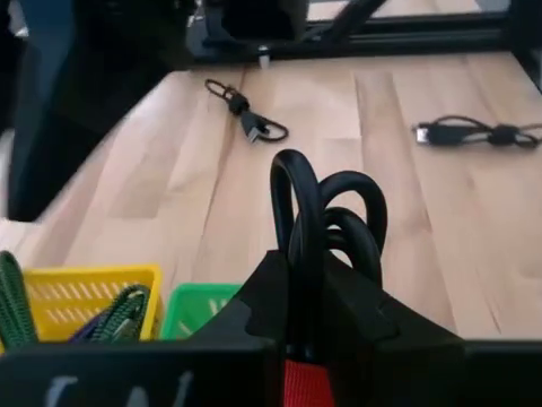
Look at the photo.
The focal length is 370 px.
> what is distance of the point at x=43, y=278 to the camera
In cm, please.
22.2 centimeters
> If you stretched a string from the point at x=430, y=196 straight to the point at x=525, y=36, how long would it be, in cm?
27.9 centimeters
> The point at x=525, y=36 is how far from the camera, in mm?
430 millimeters
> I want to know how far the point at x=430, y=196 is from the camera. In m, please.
0.311 meters
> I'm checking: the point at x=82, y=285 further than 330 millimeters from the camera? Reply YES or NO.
NO
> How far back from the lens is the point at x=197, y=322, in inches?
8.4 inches
